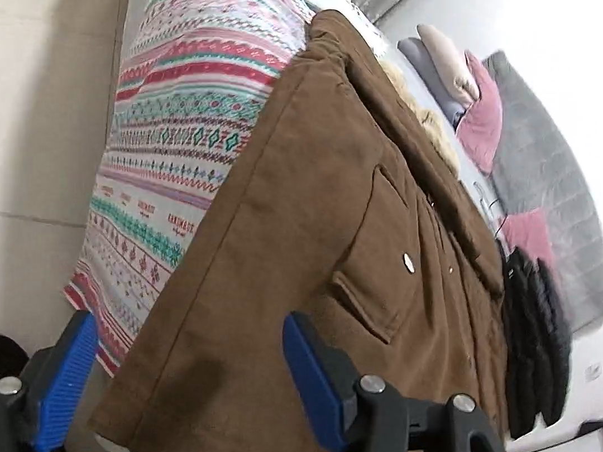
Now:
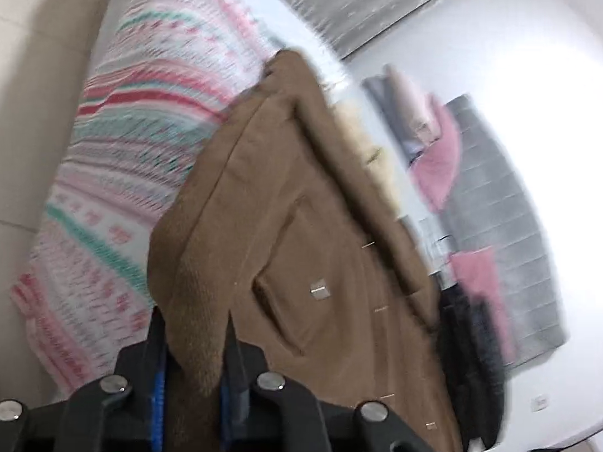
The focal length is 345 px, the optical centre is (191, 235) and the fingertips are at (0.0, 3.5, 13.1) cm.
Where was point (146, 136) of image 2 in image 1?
[197, 113]
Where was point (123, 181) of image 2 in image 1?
[177, 164]
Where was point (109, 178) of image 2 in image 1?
[160, 163]
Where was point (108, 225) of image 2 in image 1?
[164, 214]
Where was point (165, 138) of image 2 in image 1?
[219, 112]
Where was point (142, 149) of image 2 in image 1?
[194, 128]
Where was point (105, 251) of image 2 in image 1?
[164, 243]
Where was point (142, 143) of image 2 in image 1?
[193, 120]
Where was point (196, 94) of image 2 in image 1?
[246, 61]
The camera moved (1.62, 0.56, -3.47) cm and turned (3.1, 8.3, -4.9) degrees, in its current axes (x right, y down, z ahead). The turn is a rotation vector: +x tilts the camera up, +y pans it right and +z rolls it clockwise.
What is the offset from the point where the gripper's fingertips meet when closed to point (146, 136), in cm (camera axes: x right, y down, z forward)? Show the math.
In image 1: (197, 113)
Lens distortion: too large to triangulate
Estimated depth: about 30.9 cm
Right of the camera: about -4.2 cm
Down from the camera: about -9.2 cm
From the fingertips = (right, down, depth) - fingertips = (-4.2, -9.2, 30.9) - (0.0, 3.5, 13.1) = (-4.2, -12.7, 17.8) cm
Between the fingers? no
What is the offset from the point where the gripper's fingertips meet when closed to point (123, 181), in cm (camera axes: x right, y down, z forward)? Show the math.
In image 1: (177, 164)
Lens distortion: too large to triangulate
Estimated depth: about 31.8 cm
Right of the camera: about -6.4 cm
Down from the camera: about -5.1 cm
From the fingertips = (right, down, depth) - fingertips = (-6.4, -5.1, 31.8) - (0.0, 3.5, 13.1) = (-6.4, -8.6, 18.7) cm
Between the fingers? no
